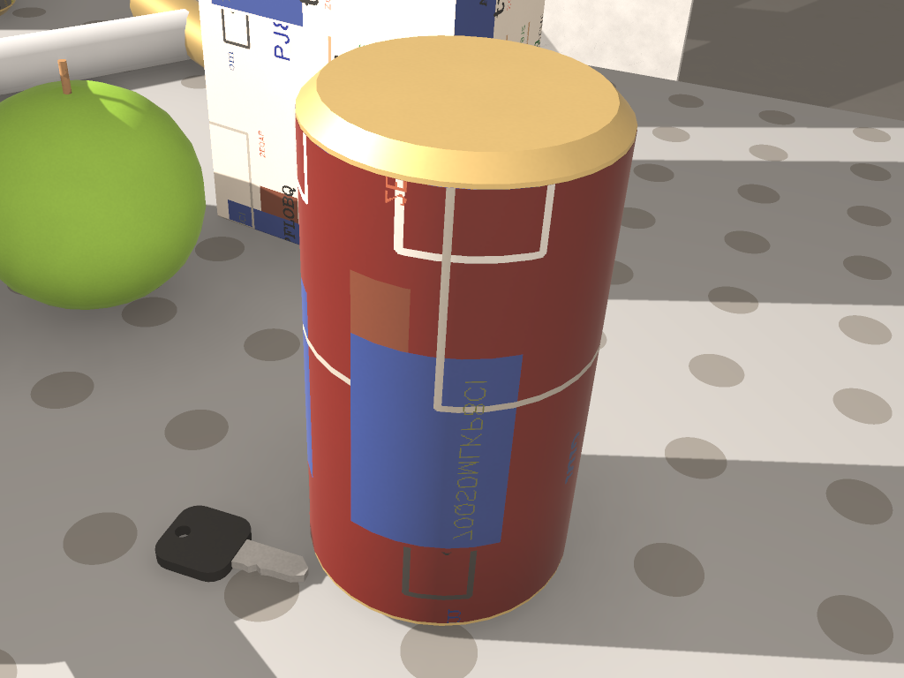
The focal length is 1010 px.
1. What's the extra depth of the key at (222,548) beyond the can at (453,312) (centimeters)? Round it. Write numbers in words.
seven centimetres
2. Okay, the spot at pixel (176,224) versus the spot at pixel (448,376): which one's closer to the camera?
the spot at pixel (448,376)
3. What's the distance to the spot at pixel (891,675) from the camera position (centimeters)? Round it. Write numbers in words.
twenty-four centimetres
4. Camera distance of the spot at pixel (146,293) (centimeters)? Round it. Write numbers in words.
thirty-three centimetres
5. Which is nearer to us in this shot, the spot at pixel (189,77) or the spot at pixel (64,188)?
the spot at pixel (64,188)
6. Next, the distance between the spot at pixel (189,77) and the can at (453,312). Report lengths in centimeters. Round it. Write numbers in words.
thirty-seven centimetres
